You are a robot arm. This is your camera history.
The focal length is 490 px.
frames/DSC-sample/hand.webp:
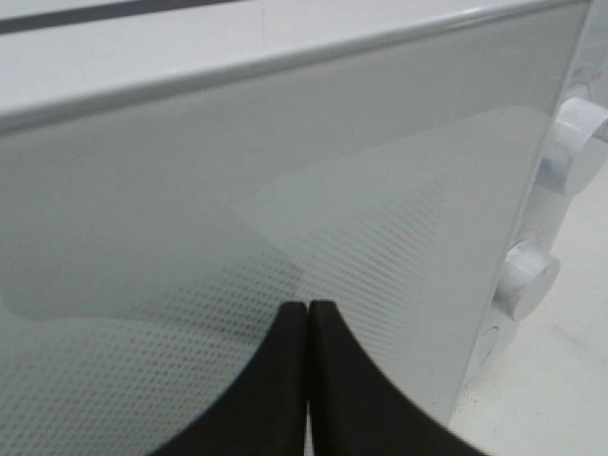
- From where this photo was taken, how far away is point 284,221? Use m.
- Approximately 0.112 metres.
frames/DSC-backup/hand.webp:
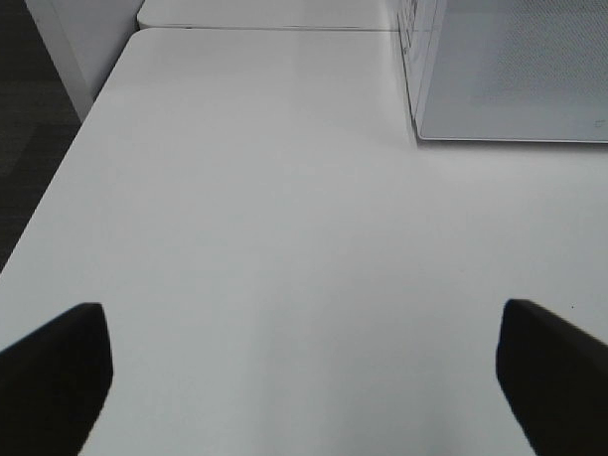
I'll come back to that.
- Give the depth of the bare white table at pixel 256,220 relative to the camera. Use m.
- Approximately 0.464 metres.
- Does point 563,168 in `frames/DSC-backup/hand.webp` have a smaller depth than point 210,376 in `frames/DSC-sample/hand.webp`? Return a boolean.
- False
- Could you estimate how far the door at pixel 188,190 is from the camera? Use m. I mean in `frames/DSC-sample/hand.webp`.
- Approximately 0.094 metres.
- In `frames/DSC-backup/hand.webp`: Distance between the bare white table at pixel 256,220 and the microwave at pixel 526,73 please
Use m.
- Approximately 0.278 metres.
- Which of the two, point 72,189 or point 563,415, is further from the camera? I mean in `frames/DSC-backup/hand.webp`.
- Point 72,189.
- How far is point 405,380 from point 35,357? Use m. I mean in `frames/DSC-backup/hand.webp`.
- Approximately 0.309 metres.
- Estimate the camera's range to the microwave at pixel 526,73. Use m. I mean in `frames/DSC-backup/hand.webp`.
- Approximately 0.437 metres.
